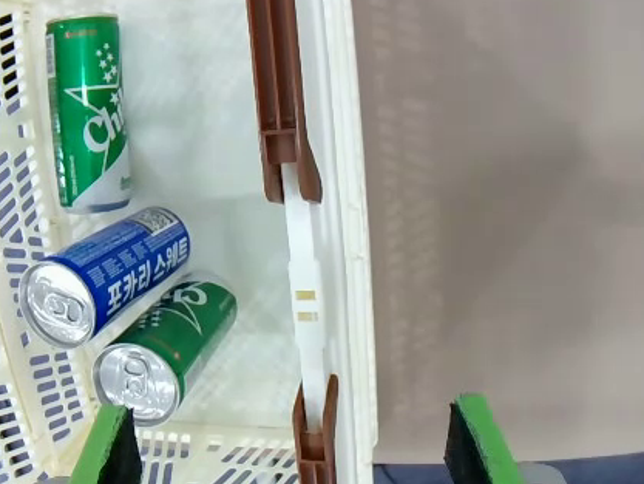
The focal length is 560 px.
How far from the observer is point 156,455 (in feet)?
1.323

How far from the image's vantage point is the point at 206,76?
365mm

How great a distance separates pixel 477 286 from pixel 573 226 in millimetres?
78

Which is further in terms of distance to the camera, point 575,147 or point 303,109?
point 575,147

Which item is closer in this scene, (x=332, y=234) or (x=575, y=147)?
(x=332, y=234)

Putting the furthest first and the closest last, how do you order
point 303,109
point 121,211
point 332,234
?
point 121,211
point 332,234
point 303,109

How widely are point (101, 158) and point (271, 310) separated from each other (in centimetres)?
16.0

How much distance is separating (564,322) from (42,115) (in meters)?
0.417

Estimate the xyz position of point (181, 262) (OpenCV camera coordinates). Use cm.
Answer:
(-9.8, 1.4, 38.2)

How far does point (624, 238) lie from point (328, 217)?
0.260 metres

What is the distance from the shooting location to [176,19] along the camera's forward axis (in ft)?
1.168

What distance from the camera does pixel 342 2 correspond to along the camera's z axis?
30.4 cm

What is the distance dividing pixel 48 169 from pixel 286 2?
31.9 cm

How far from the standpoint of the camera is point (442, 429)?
16.08 inches

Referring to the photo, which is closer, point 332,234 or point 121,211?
point 332,234

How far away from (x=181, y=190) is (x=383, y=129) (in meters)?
0.148

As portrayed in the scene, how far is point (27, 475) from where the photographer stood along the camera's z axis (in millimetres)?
345

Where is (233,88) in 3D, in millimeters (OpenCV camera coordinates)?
(-58, -103, 364)

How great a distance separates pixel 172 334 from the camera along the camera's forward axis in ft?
0.996

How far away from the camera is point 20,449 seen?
1.131ft

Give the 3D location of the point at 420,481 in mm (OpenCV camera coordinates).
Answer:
(276, 650, 1422)

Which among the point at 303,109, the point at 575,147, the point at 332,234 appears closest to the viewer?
the point at 303,109

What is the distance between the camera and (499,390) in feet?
1.291
